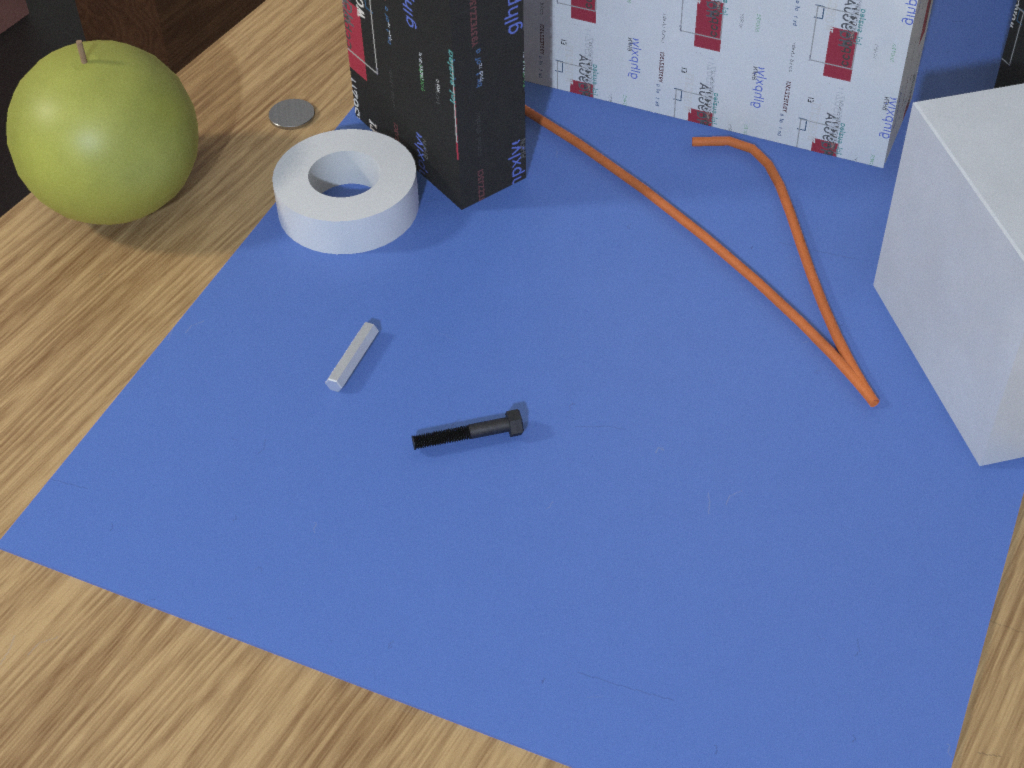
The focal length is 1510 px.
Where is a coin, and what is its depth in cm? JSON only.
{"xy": [291, 114], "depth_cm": 72.3}
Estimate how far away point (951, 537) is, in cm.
54.7
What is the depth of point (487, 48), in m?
0.622
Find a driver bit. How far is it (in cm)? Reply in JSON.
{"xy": [351, 357], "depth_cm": 60.5}
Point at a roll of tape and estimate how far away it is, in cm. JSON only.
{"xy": [351, 214], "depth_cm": 64.5}
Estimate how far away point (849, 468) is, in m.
0.570
